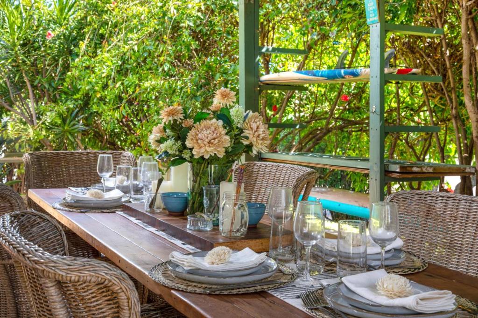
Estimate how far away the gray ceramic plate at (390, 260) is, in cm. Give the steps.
Edges: (367, 263), (406, 254)
Real size: about 10.8 cm
Apparent size = sqrt((406 - 367)^2 + (263 - 254)^2) = 40 px
Focal length: about 550 px
Distance = focal length * real size / apparent size = 550 * 10.8 / 40 = 148.5 cm
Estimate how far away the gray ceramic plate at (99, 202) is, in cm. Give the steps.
Edges: (62, 203), (128, 201)
Real size: about 28.4 cm
Apparent size = sqrt((128 - 62)^2 + (203 - 201)^2) = 66 px
Distance = focal length * real size / apparent size = 550 * 28.4 / 66 = 236.7 cm
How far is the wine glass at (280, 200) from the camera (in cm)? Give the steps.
Edges: (271, 188), (271, 216)
Real size: about 8.3 cm
Apparent size = 216 - 188 = 28 px
Distance = focal length * real size / apparent size = 550 * 8.3 / 28 = 163.0 cm
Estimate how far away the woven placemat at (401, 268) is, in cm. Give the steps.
Edges: (326, 263), (427, 263)
Real size: about 27.2 cm
Apparent size = 427 - 326 = 101 px
Distance = focal length * real size / apparent size = 550 * 27.2 / 101 = 148.1 cm
